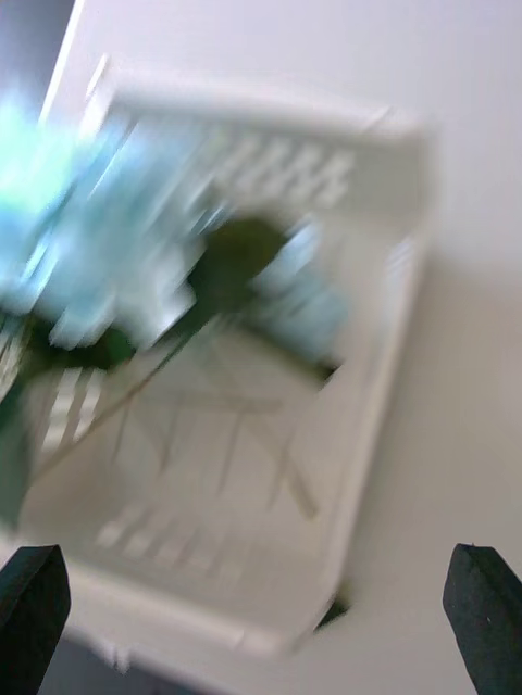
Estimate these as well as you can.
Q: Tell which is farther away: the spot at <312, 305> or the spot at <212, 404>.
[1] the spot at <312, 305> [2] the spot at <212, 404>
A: [2] the spot at <212, 404>
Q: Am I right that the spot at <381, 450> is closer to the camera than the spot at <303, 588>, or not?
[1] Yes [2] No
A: [2] No
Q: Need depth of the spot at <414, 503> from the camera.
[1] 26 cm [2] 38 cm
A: [2] 38 cm
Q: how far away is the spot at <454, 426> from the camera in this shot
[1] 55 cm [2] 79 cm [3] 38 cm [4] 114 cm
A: [3] 38 cm
